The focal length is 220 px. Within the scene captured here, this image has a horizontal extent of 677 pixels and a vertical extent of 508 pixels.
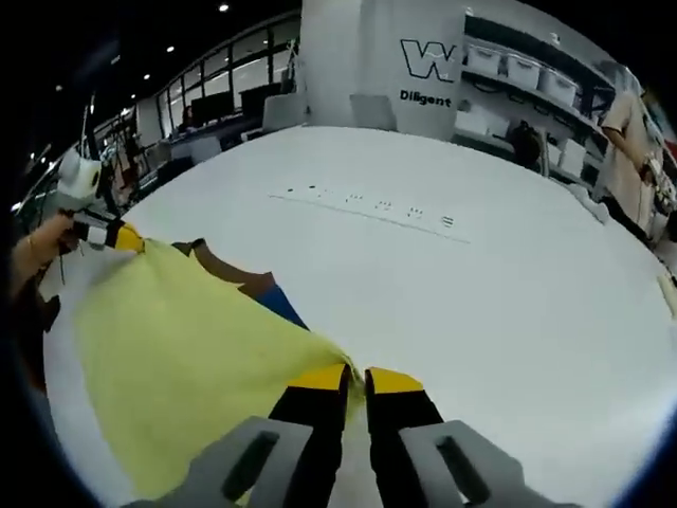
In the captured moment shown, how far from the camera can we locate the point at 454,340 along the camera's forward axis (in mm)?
145

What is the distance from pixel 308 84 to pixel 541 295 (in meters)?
2.558

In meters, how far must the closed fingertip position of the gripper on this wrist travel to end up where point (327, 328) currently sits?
0.042

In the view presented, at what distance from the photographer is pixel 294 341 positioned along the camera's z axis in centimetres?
13.4

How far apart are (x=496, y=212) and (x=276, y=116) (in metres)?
2.127

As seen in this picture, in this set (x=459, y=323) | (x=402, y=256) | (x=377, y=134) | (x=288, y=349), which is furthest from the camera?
(x=377, y=134)

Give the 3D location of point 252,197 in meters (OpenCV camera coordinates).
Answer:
(-0.155, -0.106, 0.313)

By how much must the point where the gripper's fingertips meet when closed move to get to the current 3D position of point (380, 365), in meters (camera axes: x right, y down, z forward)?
(0.007, 0.010, 0.008)

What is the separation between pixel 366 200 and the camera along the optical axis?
29.4cm

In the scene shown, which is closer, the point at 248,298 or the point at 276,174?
the point at 248,298

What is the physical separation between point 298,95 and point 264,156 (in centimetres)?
182.0

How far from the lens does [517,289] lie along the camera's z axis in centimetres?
17.7

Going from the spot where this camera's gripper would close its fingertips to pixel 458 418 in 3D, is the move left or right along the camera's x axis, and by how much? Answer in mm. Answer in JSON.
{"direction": "right", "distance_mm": 55}

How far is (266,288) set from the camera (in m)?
0.178

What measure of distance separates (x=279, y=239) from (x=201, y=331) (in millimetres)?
128

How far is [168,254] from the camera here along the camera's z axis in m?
0.205

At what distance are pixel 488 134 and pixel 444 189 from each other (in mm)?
1623

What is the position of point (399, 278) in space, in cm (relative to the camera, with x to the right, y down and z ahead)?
(4.1, 1.2, 19.1)

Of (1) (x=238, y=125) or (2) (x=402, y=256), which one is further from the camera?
(1) (x=238, y=125)

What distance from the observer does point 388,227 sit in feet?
0.811

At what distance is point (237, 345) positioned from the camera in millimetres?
136

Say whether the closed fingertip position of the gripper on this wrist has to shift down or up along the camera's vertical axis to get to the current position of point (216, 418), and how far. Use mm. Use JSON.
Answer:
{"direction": "down", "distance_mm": 42}

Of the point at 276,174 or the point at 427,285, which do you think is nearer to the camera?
the point at 427,285

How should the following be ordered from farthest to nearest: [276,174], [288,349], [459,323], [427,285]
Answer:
[276,174]
[427,285]
[459,323]
[288,349]

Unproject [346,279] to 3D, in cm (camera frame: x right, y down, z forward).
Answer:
(-0.4, 1.3, 19.0)

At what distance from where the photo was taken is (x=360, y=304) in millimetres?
172

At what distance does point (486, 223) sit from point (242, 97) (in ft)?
12.818
